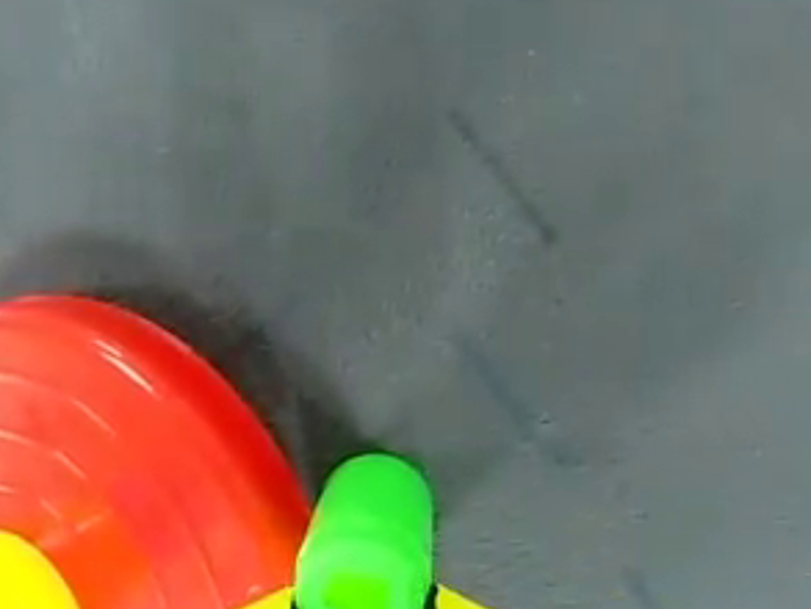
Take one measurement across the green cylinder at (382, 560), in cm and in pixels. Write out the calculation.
Real size ≈ 2.2 cm
Edges: (307, 533), (433, 578)
Apparent size = √((433 − 307)² + (578 − 533)²) = 134 px
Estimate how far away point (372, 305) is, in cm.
13.7
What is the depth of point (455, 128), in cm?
13.1
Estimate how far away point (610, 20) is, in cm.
12.3
